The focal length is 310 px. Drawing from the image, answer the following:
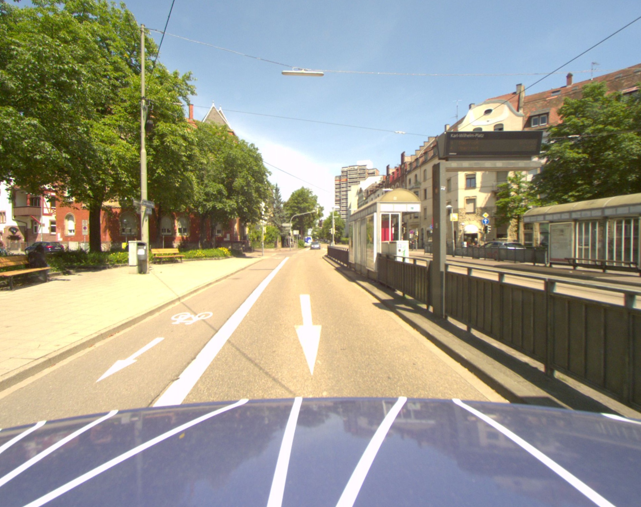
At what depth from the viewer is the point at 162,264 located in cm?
1620

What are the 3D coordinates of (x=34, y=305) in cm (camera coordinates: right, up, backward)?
(-651, -119, -657)

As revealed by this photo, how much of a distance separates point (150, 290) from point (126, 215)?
30.6 meters

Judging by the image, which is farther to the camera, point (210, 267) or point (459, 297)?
point (210, 267)

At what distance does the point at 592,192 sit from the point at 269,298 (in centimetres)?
2472

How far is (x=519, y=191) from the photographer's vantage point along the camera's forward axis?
37.2 meters

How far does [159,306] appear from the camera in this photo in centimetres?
725

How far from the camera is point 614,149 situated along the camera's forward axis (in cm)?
2104

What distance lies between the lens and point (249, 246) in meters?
44.9

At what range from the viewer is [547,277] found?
13462mm

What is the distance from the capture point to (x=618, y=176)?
2122 centimetres

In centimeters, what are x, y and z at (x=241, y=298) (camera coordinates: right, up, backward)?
(-227, -127, -864)

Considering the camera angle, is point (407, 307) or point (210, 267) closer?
point (407, 307)

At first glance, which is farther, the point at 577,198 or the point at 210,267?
the point at 577,198

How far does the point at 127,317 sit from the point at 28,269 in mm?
5103

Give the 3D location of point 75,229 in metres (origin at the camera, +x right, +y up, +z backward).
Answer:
(-29.03, 2.77, -34.19)

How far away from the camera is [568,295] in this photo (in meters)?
9.46

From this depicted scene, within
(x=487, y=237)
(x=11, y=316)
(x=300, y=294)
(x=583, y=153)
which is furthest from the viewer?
(x=487, y=237)

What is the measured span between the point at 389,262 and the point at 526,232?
40.5 meters

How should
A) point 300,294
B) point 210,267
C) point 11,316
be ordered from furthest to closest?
point 210,267
point 300,294
point 11,316

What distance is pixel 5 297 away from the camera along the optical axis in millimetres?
7130

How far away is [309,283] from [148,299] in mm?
5537

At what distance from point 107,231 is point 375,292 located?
113 ft
